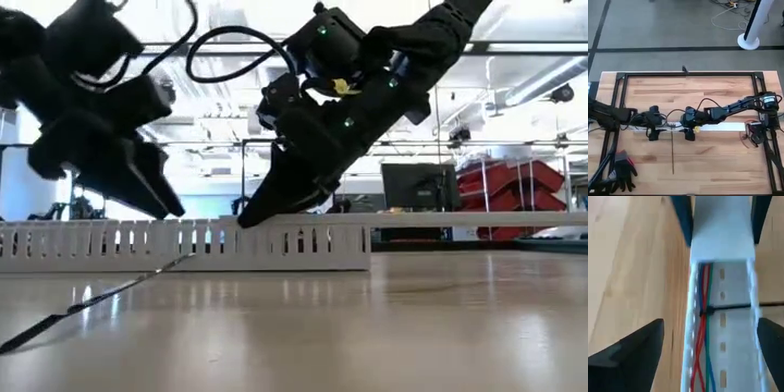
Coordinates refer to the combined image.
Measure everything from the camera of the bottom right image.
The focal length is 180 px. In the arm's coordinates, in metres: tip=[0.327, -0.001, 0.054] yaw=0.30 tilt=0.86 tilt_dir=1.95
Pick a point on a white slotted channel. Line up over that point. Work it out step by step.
White slotted channel: pixel (723, 299)
Where the gripper would land: (712, 348)
Error right in the picture ≈ 0.014 m
Error up in the picture ≈ 0.049 m
Picture right, in the arm's axes = (cos(yaw), sin(yaw)) = (cos(0.30), sin(0.30)) = (0.955, 0.296)
Picture up, in the arm's axes = (-sin(yaw), cos(yaw)) = (-0.296, 0.955)
Move = error right × picture right + error up × picture up = 0.014 × (0.955, 0.296) + 0.049 × (-0.296, 0.955) = (-0.001, 0.051) m
Goal = tip + move = (0.327, -0.001) + (-0.001, 0.051) = (0.326, 0.050) m
Length of the move = √((-0.001)² + 0.051²) = 0.051 m
Already lined up (within 0.02 m)? 0.051 ≥ 0.02, so no
